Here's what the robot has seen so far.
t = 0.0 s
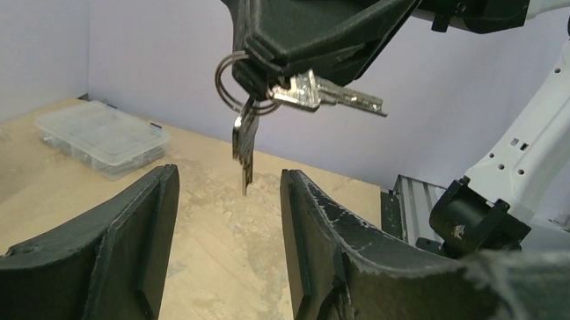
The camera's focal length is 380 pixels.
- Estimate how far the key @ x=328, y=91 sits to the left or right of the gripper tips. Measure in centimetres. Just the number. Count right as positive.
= 3.1
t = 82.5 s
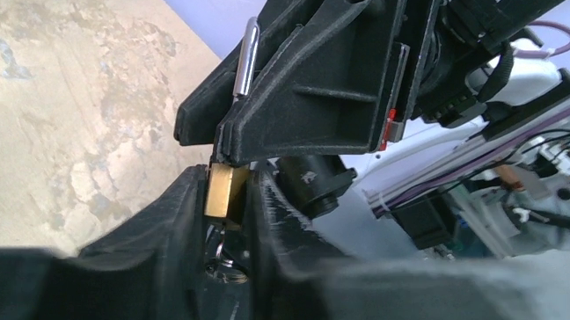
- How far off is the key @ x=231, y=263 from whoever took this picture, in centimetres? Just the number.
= 12.4
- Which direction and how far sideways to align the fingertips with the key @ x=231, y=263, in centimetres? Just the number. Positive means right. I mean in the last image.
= 0.2
